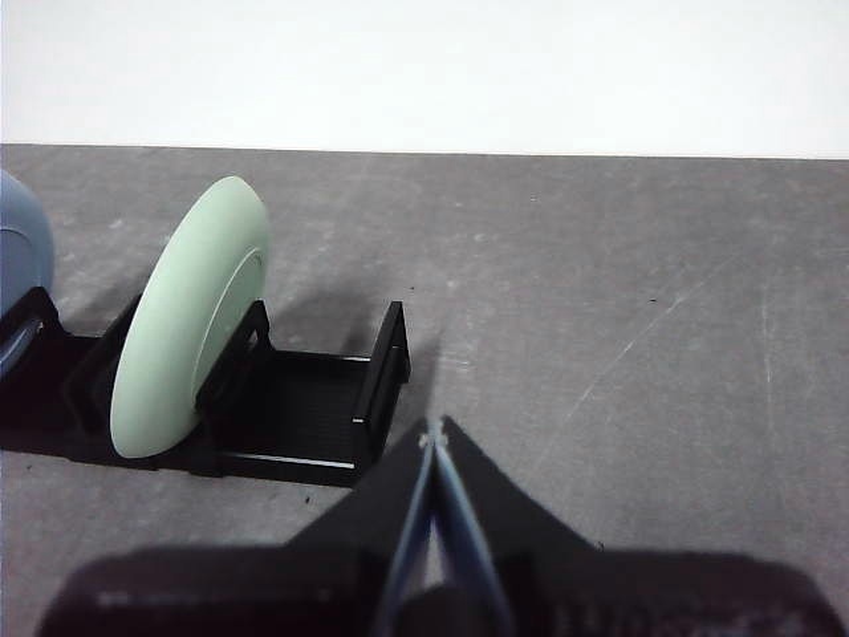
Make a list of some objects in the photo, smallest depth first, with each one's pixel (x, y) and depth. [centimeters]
1. light green plate: [208, 274], 33.7 cm
2. black dish rack: [267, 412], 46.2 cm
3. blue plate: [27, 256], 47.0 cm

